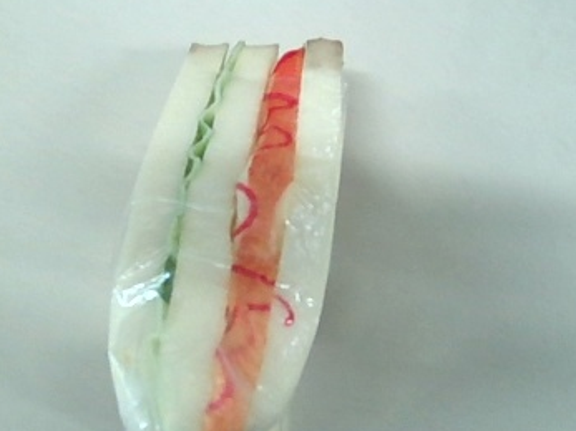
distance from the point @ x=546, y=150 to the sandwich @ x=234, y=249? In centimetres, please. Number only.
14.4
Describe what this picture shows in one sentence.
A wrapped sandwich with white bread layers and green and orange-red fillings sits against a plain pale grey background.
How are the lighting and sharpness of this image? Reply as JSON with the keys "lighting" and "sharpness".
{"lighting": "bright, with some glare and a soft shadow on the right", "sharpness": "slightly soft"}
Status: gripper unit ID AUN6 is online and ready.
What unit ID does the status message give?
The unit ID is AUN6.
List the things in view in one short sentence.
There is a sandwich in clear plastic wrap on a plain pale surface.
